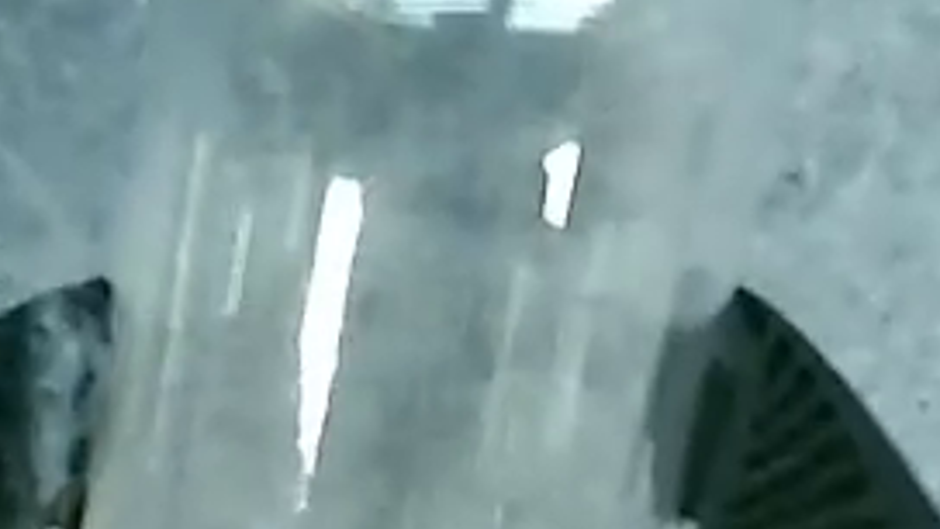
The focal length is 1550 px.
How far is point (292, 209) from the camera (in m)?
0.12
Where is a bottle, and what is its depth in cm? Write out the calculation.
Position in the image: (457, 126)
Edge pixels: (135, 155), (736, 245)
Size in the image = sqrt((736 - 135)**2 + (245 - 155)**2) = 608 px
Physical size ~ 5.0 cm
Distance = focal length * physical size / size in the image = 1550 * 5.0 / 608 = 12.7 cm
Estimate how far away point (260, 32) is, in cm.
11.8
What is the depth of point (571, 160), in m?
0.12
